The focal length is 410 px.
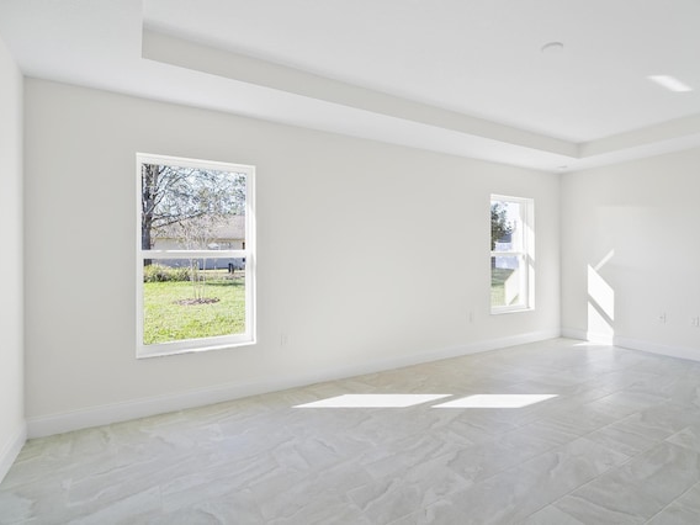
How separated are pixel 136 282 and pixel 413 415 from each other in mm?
2360

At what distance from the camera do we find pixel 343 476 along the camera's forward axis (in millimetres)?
2302

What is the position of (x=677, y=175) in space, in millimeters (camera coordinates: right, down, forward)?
(3923, -1042, 4764)

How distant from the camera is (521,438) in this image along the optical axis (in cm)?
272

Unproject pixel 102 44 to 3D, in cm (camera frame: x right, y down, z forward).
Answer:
(-144, -127, 246)

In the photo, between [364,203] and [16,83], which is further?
[364,203]

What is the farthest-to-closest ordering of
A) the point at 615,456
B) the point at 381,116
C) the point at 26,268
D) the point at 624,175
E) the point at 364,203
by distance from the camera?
the point at 624,175
the point at 364,203
the point at 381,116
the point at 26,268
the point at 615,456

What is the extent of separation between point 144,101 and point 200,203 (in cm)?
87

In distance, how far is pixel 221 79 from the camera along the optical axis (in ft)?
9.58

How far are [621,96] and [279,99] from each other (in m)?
3.01

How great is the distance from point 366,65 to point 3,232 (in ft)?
8.47

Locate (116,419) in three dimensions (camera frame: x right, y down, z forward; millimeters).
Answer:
(-1720, 1160, 3103)

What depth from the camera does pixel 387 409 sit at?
328cm

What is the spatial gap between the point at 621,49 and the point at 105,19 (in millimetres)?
3234

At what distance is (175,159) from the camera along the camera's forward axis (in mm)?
3411

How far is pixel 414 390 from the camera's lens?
148 inches

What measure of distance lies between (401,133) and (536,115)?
54.9 inches

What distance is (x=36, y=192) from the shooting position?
2.89m

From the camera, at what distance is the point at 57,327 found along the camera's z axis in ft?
9.71

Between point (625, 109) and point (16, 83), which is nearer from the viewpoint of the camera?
point (16, 83)

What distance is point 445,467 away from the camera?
2.36 meters

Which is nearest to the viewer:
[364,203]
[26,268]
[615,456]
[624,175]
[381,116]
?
[615,456]

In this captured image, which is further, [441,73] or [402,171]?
[402,171]
